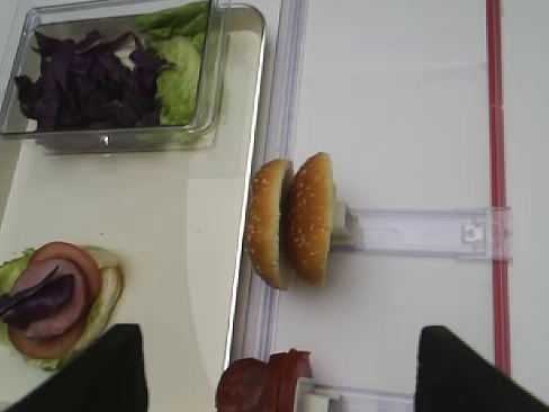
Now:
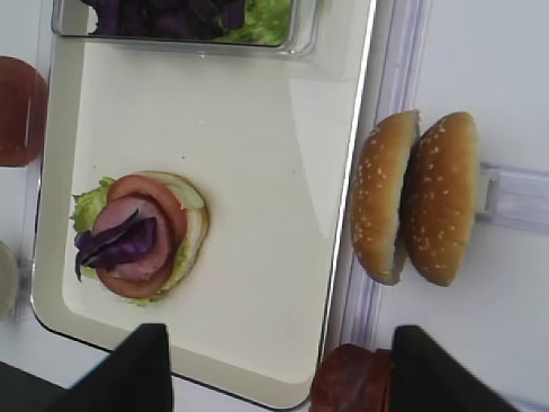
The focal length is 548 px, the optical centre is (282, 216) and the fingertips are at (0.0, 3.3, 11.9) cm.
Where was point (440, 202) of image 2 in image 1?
[309, 203]
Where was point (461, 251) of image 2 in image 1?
[327, 235]
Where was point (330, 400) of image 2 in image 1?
[233, 398]
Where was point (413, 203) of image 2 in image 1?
[292, 215]
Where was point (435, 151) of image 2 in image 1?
[304, 173]
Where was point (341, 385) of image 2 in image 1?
[243, 386]
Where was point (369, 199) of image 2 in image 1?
[257, 201]
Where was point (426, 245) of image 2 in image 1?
[303, 241]
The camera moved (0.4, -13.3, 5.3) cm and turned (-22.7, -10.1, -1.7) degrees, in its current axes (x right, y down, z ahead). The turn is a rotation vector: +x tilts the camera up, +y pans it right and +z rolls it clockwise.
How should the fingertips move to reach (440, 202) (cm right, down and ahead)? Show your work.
Match in image 1: (309, 203)
Lens distortion: small
With the camera's turn undone = (309, 203) rotated by (22.7, 10.1, 1.7) degrees = (420, -30)
Disparity in y = -30 - 202 = -232 px
Pixels from centre = -30 - 216 = -246 px
Depth = (focal length × move down - pixels from centre × move ahead) / disparity = (548 × (-13.3) - (-246) × 5.3) / (-232) = (-7288.4 - (-1303.8)) / (-232) = -5984.6 / (-232) = 25.8 cm
Right of the camera = (x - centre x) × depth / focal length = (440 - 282) × 25.8 / 548 = 7.4 cm
Down from the camera = (y - centre y) × depth / focal length = (202 - 216) × 25.8 / 548 = -0.7 cm
From the fingertips = (right, down, depth) - fingertips = (7.4, -0.7, 25.8) - (0.0, 3.3, 11.9) = (7.4, -4.0, 13.9) cm
Would closing now pinch that exact spot? no
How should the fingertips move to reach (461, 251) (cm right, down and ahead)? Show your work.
Match in image 1: (327, 235)
Lens distortion: small
With the camera's turn undone = (327, 235) rotated by (22.7, 10.1, 1.7) degrees = (438, 8)
Disparity in y = 8 - 251 = -243 px
Pixels from centre = 8 - 216 = -208 px
Depth = (focal length × move down - pixels from centre × move ahead) / disparity = (548 × (-13.3) - (-208) × 5.3) / (-243) = (-7288.4 - (-1102.4)) / (-243) = -6186 / (-243) = 25.5 cm
Right of the camera = (x - centre x) × depth / focal length = (461 - 282) × 25.5 / 548 = 8.3 cm
Down from the camera = (y - centre y) × depth / focal length = (251 - 216) × 25.5 / 548 = 1.6 cm
From the fingertips = (right, down, depth) - fingertips = (8.3, 1.6, 25.5) - (0.0, 3.3, 11.9) = (8.3, -1.7, 13.6) cm
Would closing now pinch that exact spot? no
